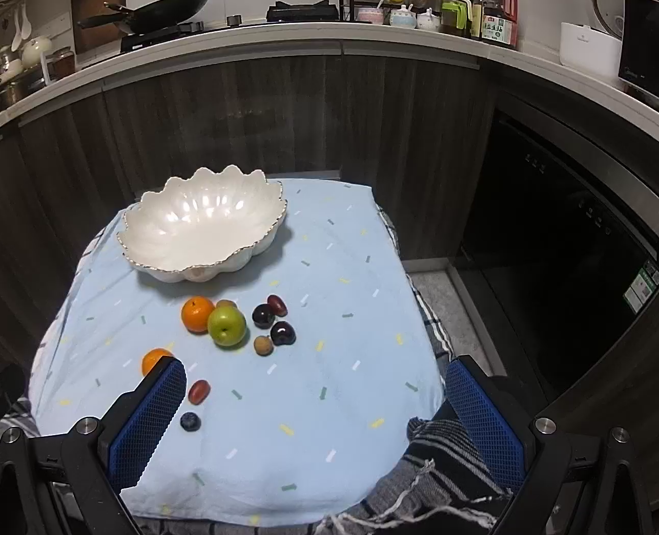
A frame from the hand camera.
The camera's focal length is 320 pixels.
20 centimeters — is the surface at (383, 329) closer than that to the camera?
nope
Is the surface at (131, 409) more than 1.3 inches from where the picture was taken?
yep
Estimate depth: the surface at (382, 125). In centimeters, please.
72.4 centimeters
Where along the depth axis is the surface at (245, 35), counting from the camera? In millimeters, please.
515 millimeters
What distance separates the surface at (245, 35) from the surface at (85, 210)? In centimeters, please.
69.5 centimeters
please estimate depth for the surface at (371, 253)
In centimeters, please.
48.1 centimeters
